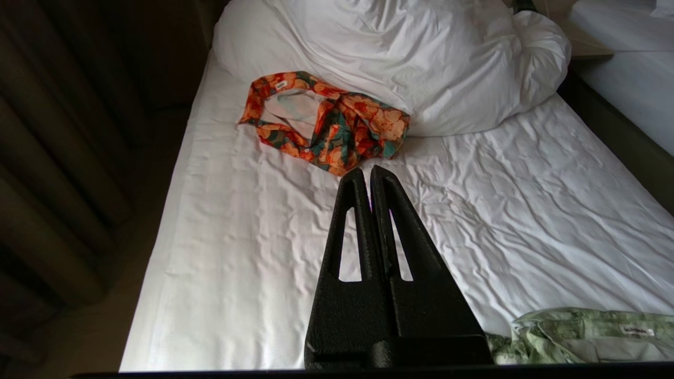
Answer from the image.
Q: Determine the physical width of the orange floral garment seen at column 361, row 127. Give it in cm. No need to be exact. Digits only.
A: 20
